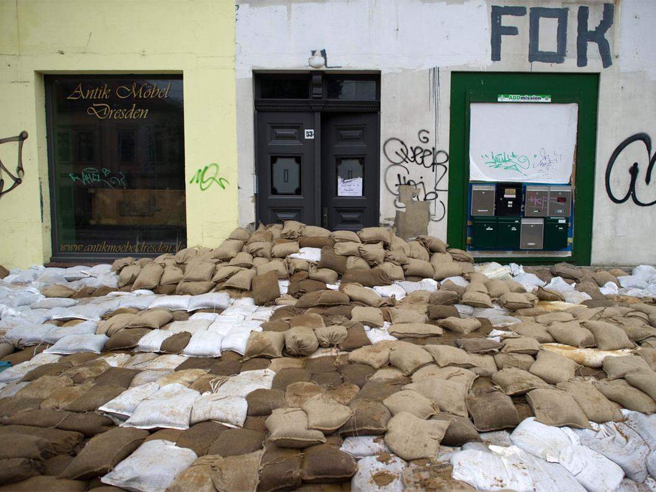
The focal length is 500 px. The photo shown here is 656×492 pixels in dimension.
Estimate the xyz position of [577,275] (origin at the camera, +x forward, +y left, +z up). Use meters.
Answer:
(6.38, -3.21, -0.38)

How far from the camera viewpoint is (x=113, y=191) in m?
7.53

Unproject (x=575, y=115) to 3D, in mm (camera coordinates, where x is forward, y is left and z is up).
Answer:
(7126, -3543, 1864)

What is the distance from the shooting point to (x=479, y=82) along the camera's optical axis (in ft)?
23.2

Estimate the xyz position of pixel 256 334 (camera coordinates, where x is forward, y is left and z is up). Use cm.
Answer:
(398, 57, -71)

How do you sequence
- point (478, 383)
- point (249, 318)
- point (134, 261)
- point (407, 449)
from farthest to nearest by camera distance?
1. point (134, 261)
2. point (249, 318)
3. point (478, 383)
4. point (407, 449)

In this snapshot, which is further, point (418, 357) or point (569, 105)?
point (569, 105)

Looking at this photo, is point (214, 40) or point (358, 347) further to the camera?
point (214, 40)

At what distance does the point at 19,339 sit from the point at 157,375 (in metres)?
1.46

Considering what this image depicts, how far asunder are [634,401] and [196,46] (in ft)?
21.9

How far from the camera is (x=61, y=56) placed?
7.23 metres

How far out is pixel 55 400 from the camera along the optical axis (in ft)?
10.3

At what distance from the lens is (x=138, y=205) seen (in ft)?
24.7

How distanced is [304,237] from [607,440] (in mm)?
4003

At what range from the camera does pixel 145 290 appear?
18.2ft

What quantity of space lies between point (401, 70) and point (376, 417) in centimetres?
548

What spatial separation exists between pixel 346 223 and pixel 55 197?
14.4 feet

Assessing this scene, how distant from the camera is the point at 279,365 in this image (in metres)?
3.71

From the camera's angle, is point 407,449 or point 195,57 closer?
point 407,449

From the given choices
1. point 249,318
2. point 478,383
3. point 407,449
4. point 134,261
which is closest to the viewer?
point 407,449

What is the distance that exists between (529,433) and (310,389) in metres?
1.34

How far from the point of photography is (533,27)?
6.96 meters

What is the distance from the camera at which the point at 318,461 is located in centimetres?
249
